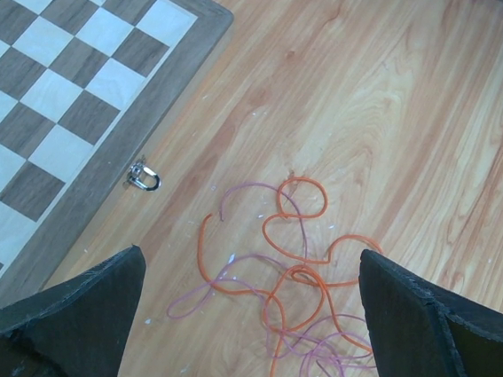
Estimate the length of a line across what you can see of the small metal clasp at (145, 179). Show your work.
Real size ≈ 2.4 cm
Endpoints: (131, 166), (155, 189)
Size in pixels = √((155 - 131)² + (189 - 166)²) = 33 px
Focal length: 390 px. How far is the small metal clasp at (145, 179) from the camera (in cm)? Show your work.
Depth = focal length · real size / size in pixels = 390 · 2.4 / 33 = 28.4 cm
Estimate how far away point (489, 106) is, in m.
0.333
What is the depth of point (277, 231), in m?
0.283
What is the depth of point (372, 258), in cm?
13.6
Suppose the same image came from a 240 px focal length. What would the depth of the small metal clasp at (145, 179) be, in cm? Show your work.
Depth = focal length · real size / size in pixels = 240 · 2.4 / 33 = 17.5 cm
